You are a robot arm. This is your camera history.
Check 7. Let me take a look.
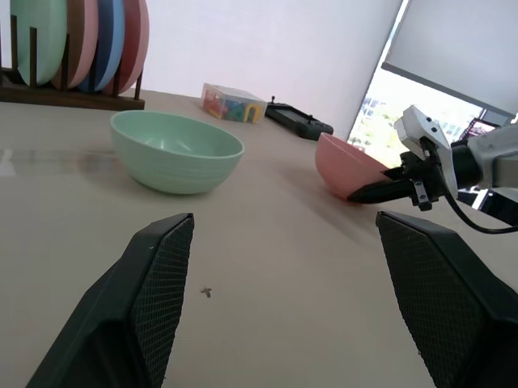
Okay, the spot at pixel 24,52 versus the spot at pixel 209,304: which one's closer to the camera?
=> The spot at pixel 209,304
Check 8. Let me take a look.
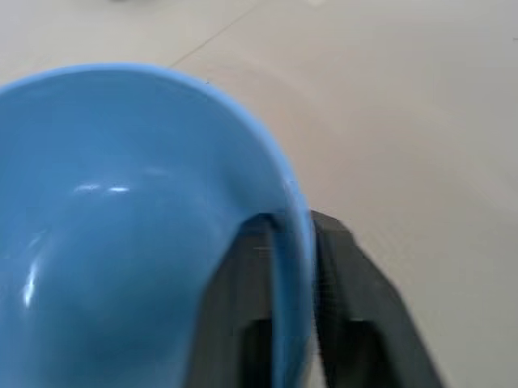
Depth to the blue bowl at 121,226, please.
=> 12.7 cm
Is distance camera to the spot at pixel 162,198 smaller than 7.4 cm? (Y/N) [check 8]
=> N
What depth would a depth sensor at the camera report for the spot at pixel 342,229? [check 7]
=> 34.9 cm
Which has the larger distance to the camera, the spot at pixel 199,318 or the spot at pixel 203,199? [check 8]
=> The spot at pixel 203,199
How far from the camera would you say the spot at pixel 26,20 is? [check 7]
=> 41.9 cm
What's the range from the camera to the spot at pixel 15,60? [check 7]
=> 44.0 cm
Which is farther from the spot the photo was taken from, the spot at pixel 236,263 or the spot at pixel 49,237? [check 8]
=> The spot at pixel 49,237
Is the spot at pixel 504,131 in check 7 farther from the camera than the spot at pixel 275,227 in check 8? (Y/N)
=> Y
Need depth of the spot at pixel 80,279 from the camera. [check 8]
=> 12.5 cm
